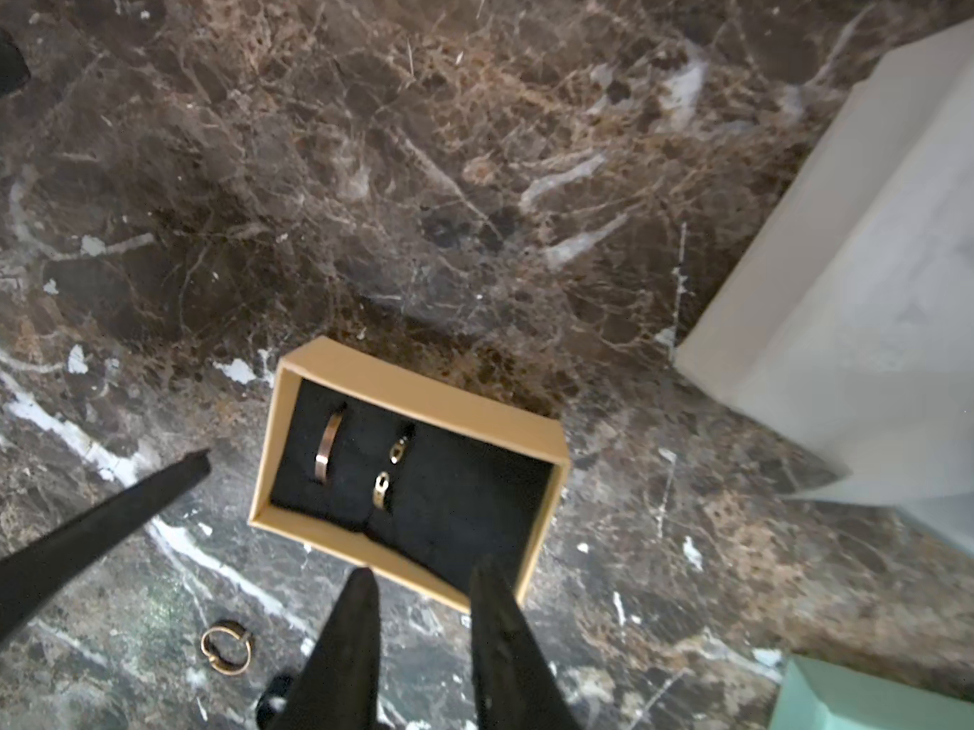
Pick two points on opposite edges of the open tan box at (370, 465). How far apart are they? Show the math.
Actual size ≈ 7.7 cm
Edge pixels: (266, 428), (545, 529)
Apparent size = √((545 - 266)² + (529 - 428)²) = 297 px
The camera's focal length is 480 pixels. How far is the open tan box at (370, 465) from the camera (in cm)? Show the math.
Distance from the camera = focal length × actual size / apparent size = 480 × 7.7 / 297 = 12.4 cm
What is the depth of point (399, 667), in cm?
16.3
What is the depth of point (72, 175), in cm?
15.7
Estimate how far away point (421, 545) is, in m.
0.131
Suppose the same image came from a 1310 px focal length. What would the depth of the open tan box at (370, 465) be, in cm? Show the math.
Distance from the camera = focal length × actual size / apparent size = 1310 × 7.7 / 297 = 34.0 cm
